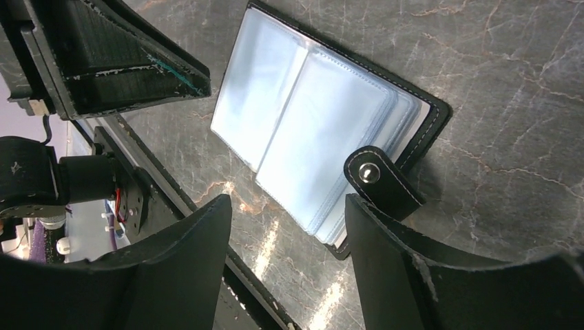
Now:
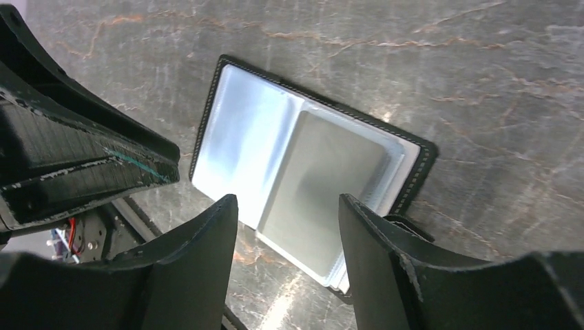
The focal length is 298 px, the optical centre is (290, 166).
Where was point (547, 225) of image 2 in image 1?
[541, 129]
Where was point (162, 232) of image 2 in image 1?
[187, 193]
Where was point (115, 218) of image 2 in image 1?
[150, 186]
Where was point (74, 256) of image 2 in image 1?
[120, 223]
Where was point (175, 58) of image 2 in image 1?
[193, 28]
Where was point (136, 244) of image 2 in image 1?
[167, 208]
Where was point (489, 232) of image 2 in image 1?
[479, 147]
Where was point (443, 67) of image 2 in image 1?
out of view
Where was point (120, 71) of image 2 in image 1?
hidden
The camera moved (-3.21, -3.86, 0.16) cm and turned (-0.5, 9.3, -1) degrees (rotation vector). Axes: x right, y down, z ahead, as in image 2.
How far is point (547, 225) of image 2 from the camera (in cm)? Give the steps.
Same point in image 1: (541, 129)
Lens distortion: small
Without the rotation = (541, 129) rotated by (0.5, -9.3, 1) degrees = (468, 134)
Disparity in y = 134 - 225 = -91 px
Pixels from centre = 134 - 166 = -32 px
Depth = (focal length * move down - pixels from centre * move ahead) / disparity = (298 * (-3.86) - (-32) * 0.16) / (-91) = (-1150.28 - (-5.12)) / (-91) = -1145.16 / (-91) = 12.6 cm
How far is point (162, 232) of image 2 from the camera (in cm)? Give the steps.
Same point in image 1: (187, 193)
Lens distortion: small
Without the rotation = (187, 193) rotated by (0.5, -9.3, 1) degrees = (129, 190)
Disparity in y = 190 - 232 = -42 px
Pixels from centre = 190 - 166 = 24 px
Depth = (focal length * move down - pixels from centre * move ahead) / disparity = (298 * (-3.86) - 24 * 0.16) / (-42) = (-1150.28 - 3.84) / (-42) = -1154.12 / (-42) = 27.5 cm
